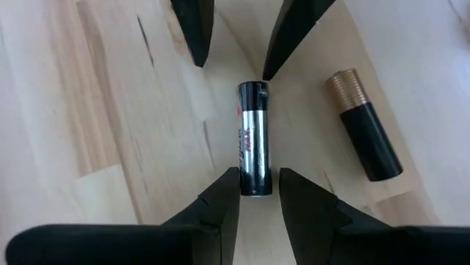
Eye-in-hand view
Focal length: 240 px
Prompt: If the copper-and-black battery at [361, 121] stays put and the silvery cylindrical battery at [255, 168] is nudged sideways toward it, is the silvery cylindrical battery at [255, 168] nudged left or right?
Response: right

Prompt: If the photo is trimmed a little at a time from the top, which of the silvery cylindrical battery at [255, 168] or the copper-and-black battery at [361, 121] gets cut off first?
Response: the copper-and-black battery

